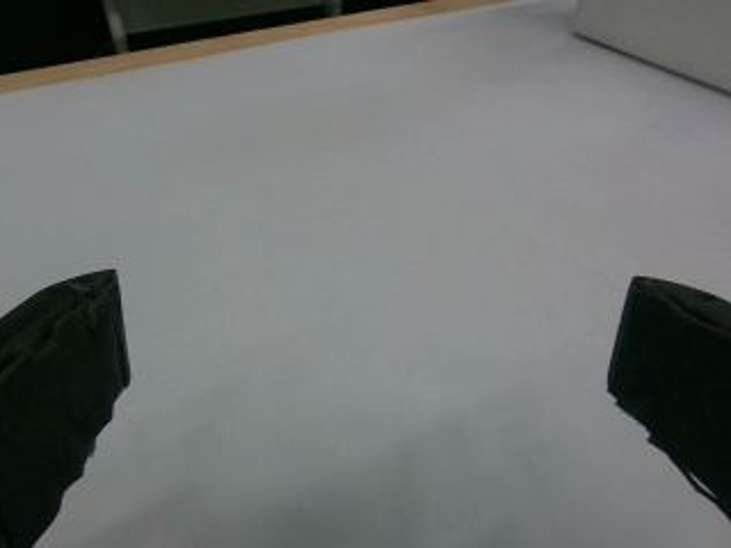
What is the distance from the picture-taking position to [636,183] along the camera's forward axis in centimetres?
28.1

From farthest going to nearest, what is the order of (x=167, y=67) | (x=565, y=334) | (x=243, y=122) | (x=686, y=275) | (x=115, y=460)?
1. (x=167, y=67)
2. (x=243, y=122)
3. (x=686, y=275)
4. (x=565, y=334)
5. (x=115, y=460)

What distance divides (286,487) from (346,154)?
0.641 feet

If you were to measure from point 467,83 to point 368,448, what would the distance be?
0.297 m

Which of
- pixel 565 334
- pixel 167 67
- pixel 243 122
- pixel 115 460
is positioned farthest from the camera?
pixel 167 67

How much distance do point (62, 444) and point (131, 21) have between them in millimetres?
1771

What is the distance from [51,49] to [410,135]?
155.9cm

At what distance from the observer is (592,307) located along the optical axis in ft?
0.691

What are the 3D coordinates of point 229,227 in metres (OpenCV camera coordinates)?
(-0.066, -0.023, 0.234)

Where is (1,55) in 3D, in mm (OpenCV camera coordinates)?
(-1130, -678, 1434)

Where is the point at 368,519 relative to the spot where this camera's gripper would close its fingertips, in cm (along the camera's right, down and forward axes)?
(0.1, 6.3, 2.8)

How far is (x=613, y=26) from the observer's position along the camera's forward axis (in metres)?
0.419

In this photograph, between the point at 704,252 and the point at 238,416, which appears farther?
the point at 704,252

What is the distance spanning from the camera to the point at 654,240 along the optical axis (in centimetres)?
24.5

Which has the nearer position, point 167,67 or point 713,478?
point 713,478

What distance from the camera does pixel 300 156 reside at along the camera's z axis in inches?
11.21

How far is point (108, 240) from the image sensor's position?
22.1 centimetres

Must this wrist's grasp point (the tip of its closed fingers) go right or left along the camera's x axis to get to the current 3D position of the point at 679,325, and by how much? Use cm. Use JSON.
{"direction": "right", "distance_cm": 4.8}

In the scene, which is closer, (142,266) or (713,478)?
(713,478)

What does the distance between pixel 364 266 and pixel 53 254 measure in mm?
140

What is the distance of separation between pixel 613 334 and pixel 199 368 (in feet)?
0.517

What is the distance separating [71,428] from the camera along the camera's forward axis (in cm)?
7.0

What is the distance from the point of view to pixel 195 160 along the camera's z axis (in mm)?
275

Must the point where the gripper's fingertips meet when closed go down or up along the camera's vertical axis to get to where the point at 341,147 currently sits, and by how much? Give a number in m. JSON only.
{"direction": "up", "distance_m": 0.083}

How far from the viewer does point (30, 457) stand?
0.061m

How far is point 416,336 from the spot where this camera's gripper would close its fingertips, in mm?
83

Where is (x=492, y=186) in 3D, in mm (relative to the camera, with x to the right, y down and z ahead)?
(67, -47, 272)
